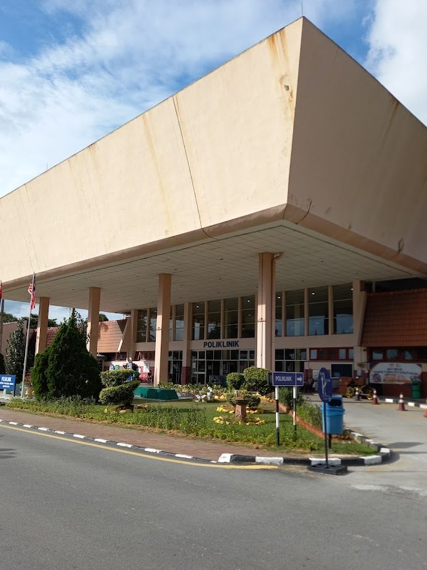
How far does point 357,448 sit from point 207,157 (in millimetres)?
15124

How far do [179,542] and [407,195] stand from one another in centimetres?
2415

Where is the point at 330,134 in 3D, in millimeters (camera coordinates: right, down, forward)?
(4810, -6167, 20413)

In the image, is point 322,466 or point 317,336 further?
point 317,336

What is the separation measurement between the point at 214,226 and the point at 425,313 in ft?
46.6

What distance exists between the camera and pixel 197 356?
146 feet

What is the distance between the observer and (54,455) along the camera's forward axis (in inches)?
406

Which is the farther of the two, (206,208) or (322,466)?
(206,208)

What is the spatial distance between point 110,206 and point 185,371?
20.2 meters

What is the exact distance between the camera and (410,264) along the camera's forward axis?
2807 cm

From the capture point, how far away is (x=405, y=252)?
26.8 m

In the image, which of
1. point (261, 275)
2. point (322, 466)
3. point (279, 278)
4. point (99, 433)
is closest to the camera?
point (322, 466)

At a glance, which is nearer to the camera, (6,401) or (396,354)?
(6,401)

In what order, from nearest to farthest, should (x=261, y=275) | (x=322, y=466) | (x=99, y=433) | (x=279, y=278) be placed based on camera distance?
(x=322, y=466), (x=99, y=433), (x=261, y=275), (x=279, y=278)

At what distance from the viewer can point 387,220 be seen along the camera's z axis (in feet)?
82.4

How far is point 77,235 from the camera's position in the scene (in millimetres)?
31480

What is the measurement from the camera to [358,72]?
20.2 meters

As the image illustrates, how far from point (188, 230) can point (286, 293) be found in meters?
16.0

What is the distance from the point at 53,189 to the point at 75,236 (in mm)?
3352

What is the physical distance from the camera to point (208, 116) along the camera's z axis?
71.2ft

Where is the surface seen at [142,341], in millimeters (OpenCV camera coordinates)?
(-7612, 6019, 51756)

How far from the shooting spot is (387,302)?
31052 millimetres

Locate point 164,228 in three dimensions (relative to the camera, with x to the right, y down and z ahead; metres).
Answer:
(-2.57, -2.96, 25.46)
